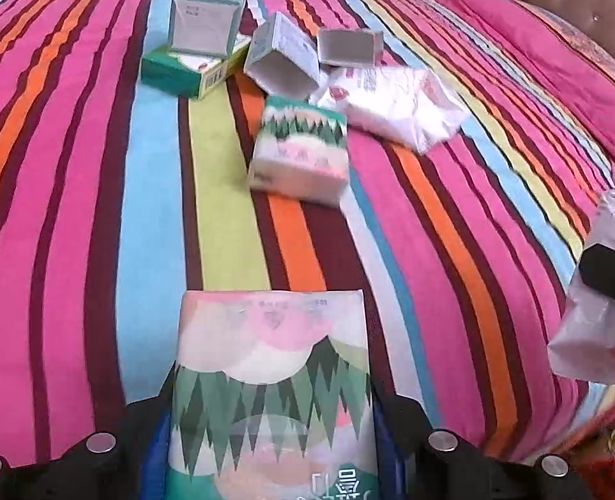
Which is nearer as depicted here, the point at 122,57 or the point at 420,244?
the point at 420,244

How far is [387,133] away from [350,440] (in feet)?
0.735

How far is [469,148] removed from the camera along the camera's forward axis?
305 millimetres

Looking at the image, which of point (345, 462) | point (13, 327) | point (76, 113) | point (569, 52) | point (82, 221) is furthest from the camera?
point (569, 52)

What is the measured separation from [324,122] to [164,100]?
112 mm

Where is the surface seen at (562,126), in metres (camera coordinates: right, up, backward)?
(0.356, 0.176, -0.443)

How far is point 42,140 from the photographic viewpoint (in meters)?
0.195

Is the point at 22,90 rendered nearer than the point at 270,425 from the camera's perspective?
No

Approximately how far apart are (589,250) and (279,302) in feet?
0.410

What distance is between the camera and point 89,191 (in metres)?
0.180

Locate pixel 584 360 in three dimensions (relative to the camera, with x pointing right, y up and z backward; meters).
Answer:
(0.116, -0.043, -0.129)

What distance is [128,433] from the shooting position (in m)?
0.075

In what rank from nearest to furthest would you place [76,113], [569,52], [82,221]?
[82,221] → [76,113] → [569,52]

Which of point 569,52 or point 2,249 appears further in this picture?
point 569,52

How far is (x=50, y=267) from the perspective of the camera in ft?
0.495

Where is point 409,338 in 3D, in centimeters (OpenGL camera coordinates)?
(4.9, -4.1, -17.9)

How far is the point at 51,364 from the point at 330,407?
4.59 inches

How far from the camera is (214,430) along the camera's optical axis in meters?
0.085

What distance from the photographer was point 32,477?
5.8 cm

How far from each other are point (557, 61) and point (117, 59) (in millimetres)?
734

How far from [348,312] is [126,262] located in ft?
0.355

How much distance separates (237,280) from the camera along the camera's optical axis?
0.171 metres

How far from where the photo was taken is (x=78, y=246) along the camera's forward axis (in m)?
0.160
